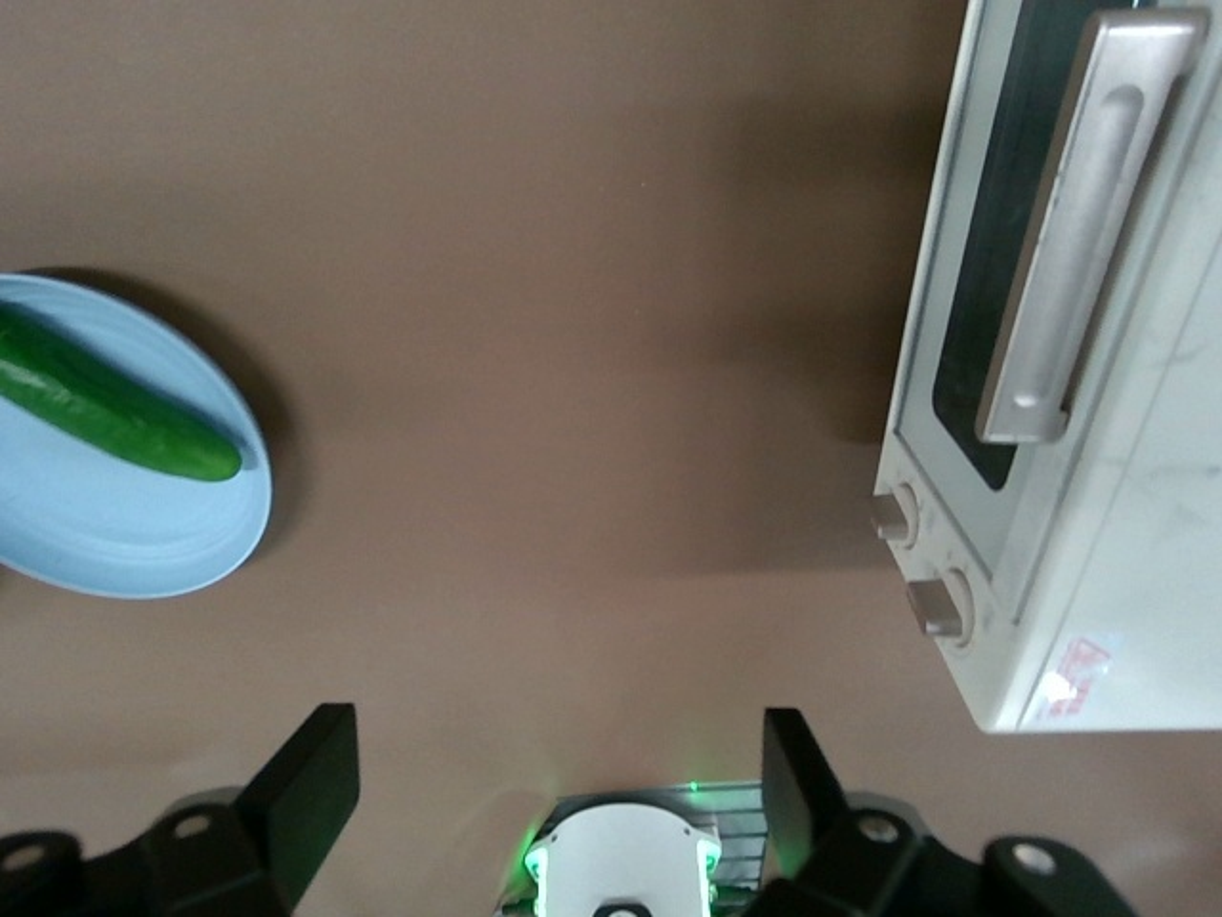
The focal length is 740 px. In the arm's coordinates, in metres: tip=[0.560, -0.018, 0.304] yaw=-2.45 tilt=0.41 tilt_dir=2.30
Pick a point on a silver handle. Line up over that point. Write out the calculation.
Silver handle: at (1135, 52)
Where the gripper would land: (590, 277)
Error right in the picture ≈ 0.155 m
Error up in the picture ≈ 0.115 m
Picture right, in the arm's axes = (cos(yaw), sin(yaw)) = (cos(-2.45), sin(-2.45)) = (-0.770, -0.638)
Picture up, in the arm's axes = (-sin(yaw), cos(yaw)) = (0.638, -0.770)
Move = error right × picture right + error up × picture up = 0.155 × (-0.770, -0.638) + 0.115 × (0.638, -0.770) = (-0.046, -0.187) m
New position = tip + move = (0.560, -0.018) + (-0.046, -0.187) = (0.514, -0.205) m
Distance to move = √((-0.046)² + (-0.187)²) = 0.193 m
Lined up before the move (within 0.02 m)? 0.193 ≥ 0.02, so no
